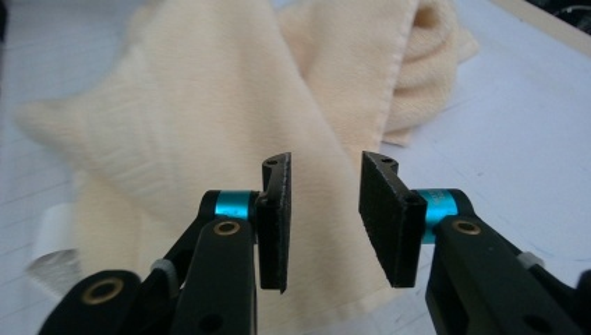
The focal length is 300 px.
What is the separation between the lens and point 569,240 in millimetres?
181

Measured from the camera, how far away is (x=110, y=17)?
33.7cm

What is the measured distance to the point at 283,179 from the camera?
90 millimetres

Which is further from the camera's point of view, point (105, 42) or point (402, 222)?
point (105, 42)

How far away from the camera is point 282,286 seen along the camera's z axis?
82 millimetres

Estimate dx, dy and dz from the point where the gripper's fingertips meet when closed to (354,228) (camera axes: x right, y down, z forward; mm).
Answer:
(25, 28, 58)

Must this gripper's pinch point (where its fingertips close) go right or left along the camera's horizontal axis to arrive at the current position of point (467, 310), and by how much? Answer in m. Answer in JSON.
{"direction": "right", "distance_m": 0.023}

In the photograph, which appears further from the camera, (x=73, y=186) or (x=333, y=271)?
(x=73, y=186)

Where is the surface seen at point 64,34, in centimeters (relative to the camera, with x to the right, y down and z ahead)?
(-24.3, -14.0, 31.8)

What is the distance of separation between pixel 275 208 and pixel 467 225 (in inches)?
1.80

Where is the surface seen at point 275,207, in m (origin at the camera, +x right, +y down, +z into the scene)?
(-0.005, 0.010, 0.075)

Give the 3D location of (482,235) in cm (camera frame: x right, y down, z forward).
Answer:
(4.1, 1.5, 6.6)

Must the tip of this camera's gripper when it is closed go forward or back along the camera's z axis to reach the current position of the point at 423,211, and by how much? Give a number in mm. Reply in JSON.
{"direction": "back", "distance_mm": 37}

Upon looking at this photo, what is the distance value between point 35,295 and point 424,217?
20.4cm

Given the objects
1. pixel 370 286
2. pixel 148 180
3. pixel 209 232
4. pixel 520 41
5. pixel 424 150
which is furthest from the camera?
pixel 520 41

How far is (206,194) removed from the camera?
8.4cm

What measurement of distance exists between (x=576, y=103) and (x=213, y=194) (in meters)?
0.310

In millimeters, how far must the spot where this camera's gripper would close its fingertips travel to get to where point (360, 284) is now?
81

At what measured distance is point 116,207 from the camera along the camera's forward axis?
0.192m

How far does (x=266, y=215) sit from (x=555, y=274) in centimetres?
18.7

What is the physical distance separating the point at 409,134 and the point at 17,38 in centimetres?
39.8

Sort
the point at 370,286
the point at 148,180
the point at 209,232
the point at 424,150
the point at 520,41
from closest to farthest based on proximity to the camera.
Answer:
the point at 209,232 → the point at 370,286 → the point at 148,180 → the point at 424,150 → the point at 520,41

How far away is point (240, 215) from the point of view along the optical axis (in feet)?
0.261

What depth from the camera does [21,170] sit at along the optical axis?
0.703 feet

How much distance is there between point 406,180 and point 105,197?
0.200 metres

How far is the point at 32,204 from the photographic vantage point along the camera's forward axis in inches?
7.80

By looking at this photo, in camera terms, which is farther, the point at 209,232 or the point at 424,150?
the point at 424,150
